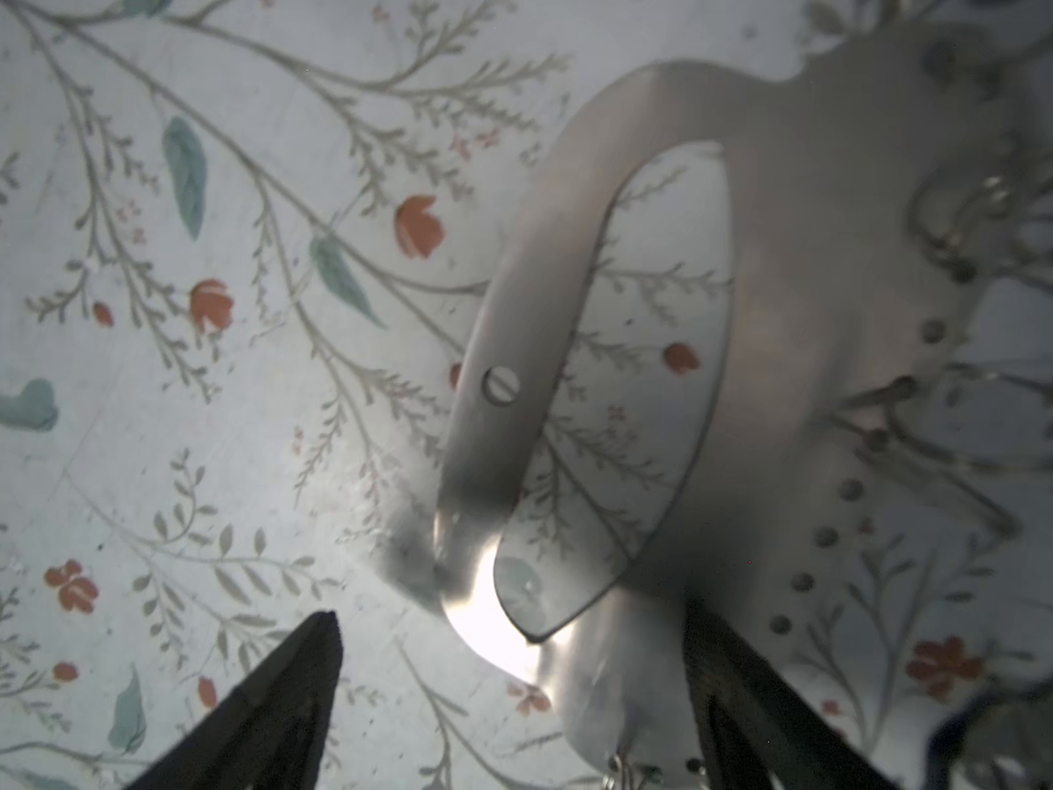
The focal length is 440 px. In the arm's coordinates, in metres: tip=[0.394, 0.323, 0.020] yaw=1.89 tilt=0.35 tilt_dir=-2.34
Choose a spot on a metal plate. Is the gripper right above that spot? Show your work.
Metal plate: at (836, 143)
Going straight down, the gripper lands at: (515, 606)
Offset right in the picture: about 0.056 m
Offset up in the picture: about 0.091 m
Picture right, in the arm's axes = (cos(yaw), sin(yaw)) = (cos(1.89), sin(1.89)) = (-0.314, 0.949)
Picture up, in the arm's axes = (-sin(yaw), cos(yaw)) = (-0.949, -0.314)
Move = offset right * picture right + offset up * picture up = 0.056 * (-0.314, 0.949) + 0.091 * (-0.949, -0.314) = (-0.104, 0.025) m
Target = tip + move = (0.394, 0.323) + (-0.104, 0.025) = (0.290, 0.348) m
Length of the move = sqrt((-0.104)^2 + 0.025^2) = 0.107 m
Lined up (within 0.02 m)? 0.107 >= 0.02, so no
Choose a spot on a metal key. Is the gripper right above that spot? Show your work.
Metal key: at (1034, 742)
Going straight down, the gripper lands at: (515, 606)
Offset right in the picture: about 0.104 m
Offset up in the picture: about -0.014 m
Picture right, in the arm's axes = (cos(yaw), sin(yaw)) = (cos(1.89), sin(1.89)) = (-0.314, 0.949)
Picture up, in the arm's axes = (-sin(yaw), cos(yaw)) = (-0.949, -0.314)
Move = offset right * picture right + offset up * picture up = 0.104 * (-0.314, 0.949) + (-0.014) * (-0.949, -0.314) = (-0.019, 0.103) m
Target = tip + move = (0.394, 0.323) + (-0.019, 0.103) = (0.375, 0.426) m
Length of the move = sqrt((-0.019)^2 + 0.103^2) = 0.105 m
Lined up (within 0.02 m)? 0.105 >= 0.02, so no
